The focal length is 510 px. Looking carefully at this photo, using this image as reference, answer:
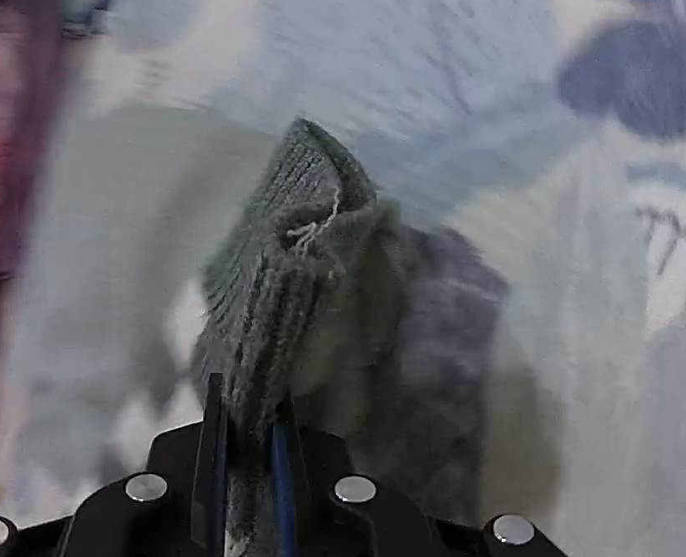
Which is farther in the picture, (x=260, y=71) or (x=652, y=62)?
(x=260, y=71)

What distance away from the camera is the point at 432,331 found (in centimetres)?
22.1

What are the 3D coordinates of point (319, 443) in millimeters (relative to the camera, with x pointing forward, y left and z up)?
(95, 4, -31)

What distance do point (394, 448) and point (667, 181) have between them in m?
0.16

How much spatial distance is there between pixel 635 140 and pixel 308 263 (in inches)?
6.38

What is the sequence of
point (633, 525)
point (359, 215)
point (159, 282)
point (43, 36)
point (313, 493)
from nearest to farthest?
point (313, 493) → point (359, 215) → point (633, 525) → point (159, 282) → point (43, 36)

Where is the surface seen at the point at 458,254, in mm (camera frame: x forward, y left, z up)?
(221, -51, 10)

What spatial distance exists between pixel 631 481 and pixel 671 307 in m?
0.07

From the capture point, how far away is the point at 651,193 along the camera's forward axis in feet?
0.59

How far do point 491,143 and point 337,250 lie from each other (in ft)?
0.45

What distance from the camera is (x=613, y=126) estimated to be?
0.630ft

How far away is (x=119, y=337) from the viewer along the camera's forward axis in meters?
0.24

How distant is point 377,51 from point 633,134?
14.2cm

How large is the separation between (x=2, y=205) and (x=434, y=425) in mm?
493

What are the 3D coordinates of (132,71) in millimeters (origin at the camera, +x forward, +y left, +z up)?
(384, 172, 177)

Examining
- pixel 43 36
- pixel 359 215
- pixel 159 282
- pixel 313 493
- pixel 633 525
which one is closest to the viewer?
pixel 313 493

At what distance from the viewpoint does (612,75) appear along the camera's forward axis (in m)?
0.19

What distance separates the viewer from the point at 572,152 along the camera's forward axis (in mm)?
201

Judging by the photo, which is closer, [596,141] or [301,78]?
[596,141]

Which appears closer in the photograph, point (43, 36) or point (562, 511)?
point (562, 511)

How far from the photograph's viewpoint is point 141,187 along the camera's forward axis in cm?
24.4

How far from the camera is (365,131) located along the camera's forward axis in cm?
25.9

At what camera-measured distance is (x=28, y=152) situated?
1.531ft
